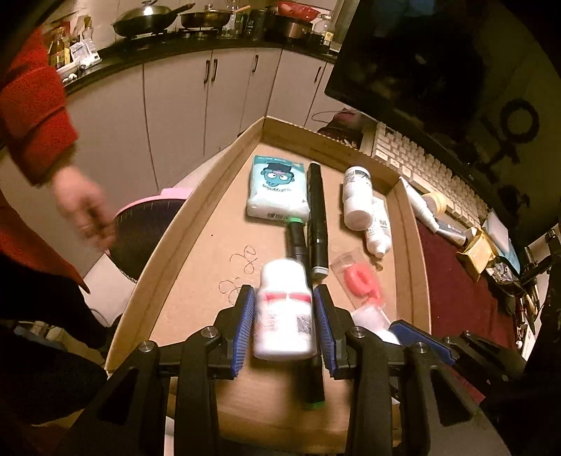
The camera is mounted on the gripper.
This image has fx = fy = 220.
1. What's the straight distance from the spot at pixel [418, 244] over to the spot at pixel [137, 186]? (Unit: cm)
103.7 cm
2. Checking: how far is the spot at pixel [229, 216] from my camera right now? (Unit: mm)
184 mm
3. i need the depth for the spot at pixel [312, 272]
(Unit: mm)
158 mm
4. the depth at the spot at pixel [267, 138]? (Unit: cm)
25.9 cm
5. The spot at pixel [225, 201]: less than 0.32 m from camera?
Yes
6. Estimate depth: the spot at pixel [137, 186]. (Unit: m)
0.808 m
